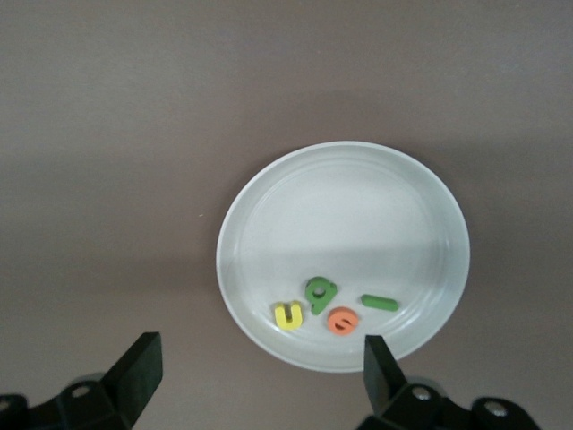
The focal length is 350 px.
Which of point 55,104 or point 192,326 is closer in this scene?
point 55,104

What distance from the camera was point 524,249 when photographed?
0.943 ft

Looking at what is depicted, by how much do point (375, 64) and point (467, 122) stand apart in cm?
8.3

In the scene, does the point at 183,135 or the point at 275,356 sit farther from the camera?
the point at 275,356

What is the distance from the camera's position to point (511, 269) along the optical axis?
11.54 inches

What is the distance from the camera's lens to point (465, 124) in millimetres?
261

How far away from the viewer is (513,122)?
259 mm

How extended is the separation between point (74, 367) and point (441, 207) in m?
0.372

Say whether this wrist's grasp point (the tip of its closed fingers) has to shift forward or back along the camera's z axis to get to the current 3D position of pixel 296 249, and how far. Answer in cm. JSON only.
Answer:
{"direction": "forward", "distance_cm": 12.8}

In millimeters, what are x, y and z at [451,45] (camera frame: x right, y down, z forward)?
(117, -122, 246)

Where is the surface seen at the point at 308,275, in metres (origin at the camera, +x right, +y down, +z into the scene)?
(0.017, 0.051, 0.299)

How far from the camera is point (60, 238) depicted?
30.1cm

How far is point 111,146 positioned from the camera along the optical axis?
27.6cm

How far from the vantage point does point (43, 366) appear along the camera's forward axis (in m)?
0.342

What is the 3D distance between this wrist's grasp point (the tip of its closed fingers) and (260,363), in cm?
18.7

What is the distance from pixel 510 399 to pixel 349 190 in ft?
0.861

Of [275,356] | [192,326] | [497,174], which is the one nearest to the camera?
[497,174]

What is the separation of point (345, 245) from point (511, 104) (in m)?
0.164

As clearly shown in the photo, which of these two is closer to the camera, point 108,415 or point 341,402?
point 108,415

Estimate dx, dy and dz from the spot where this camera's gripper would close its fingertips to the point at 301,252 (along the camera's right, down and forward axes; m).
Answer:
(0.021, -0.030, 0.129)

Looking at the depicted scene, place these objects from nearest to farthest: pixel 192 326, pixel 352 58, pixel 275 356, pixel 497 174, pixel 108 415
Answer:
1. pixel 108 415
2. pixel 352 58
3. pixel 497 174
4. pixel 275 356
5. pixel 192 326

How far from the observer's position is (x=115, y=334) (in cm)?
32.7

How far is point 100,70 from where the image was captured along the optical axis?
26.0 cm

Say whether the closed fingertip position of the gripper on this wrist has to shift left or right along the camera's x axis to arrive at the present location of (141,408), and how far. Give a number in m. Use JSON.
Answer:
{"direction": "left", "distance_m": 0.044}

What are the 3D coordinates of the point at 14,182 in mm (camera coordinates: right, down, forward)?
(-229, -29, 287)

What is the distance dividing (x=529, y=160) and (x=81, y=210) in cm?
36.6

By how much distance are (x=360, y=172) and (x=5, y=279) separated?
0.331 meters
